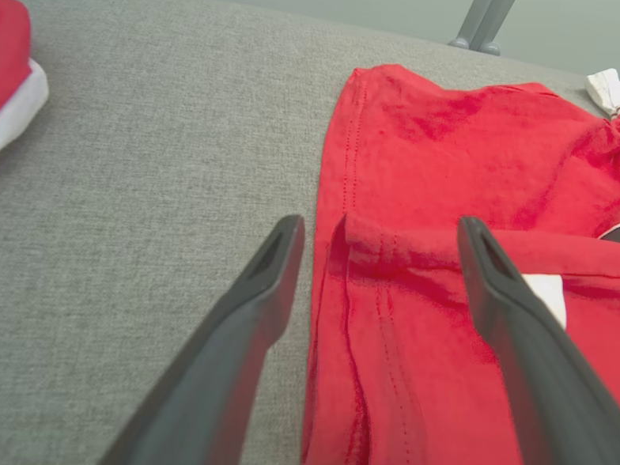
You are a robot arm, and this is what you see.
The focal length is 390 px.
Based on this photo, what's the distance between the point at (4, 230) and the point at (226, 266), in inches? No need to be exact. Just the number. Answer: 3
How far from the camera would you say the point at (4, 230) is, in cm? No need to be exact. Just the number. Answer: 16
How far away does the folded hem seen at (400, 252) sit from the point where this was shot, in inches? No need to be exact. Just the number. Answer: 6
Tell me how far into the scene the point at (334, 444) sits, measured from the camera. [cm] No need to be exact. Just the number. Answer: 12
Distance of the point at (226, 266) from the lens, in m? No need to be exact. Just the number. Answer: 0.16
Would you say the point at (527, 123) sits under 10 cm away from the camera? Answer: No
